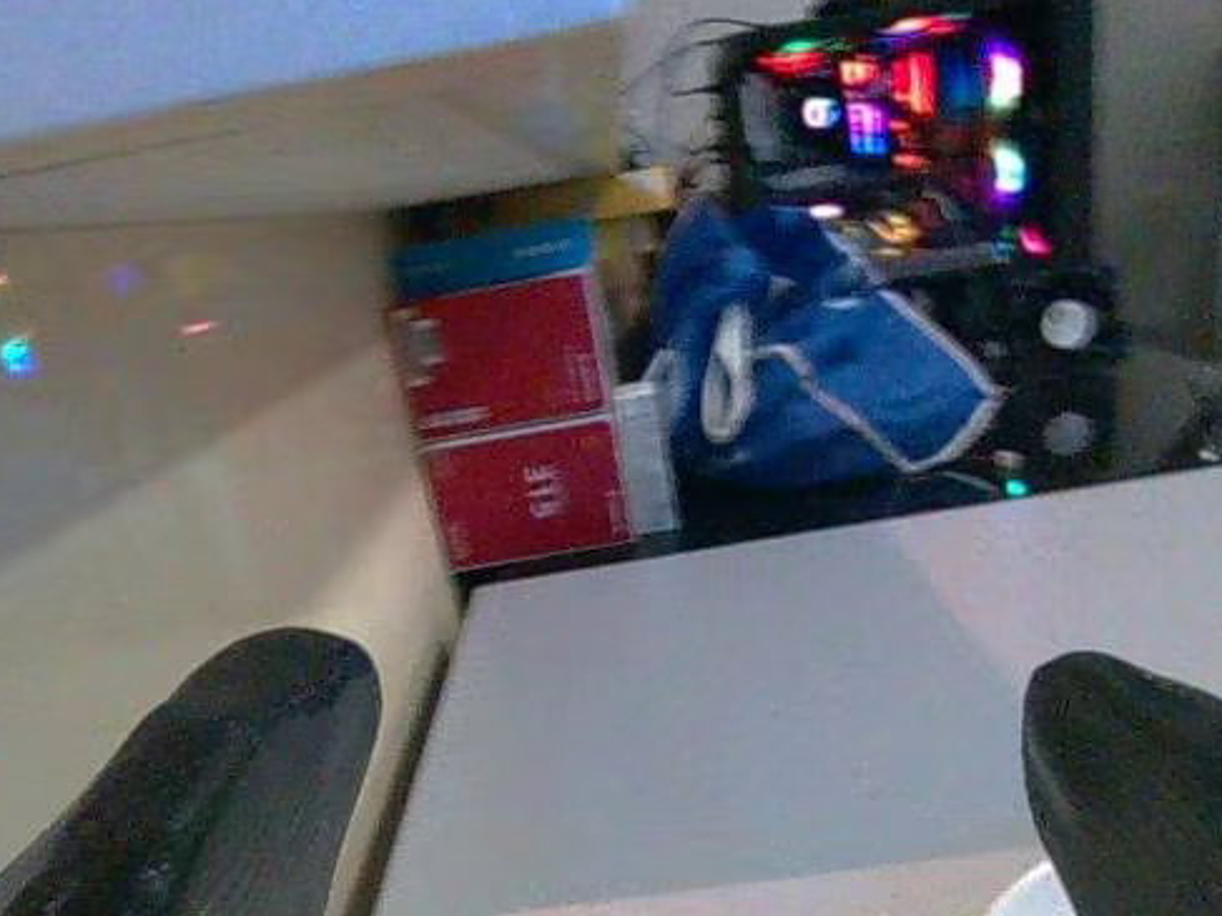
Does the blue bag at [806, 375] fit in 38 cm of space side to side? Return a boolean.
True

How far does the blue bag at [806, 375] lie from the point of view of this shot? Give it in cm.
78.8

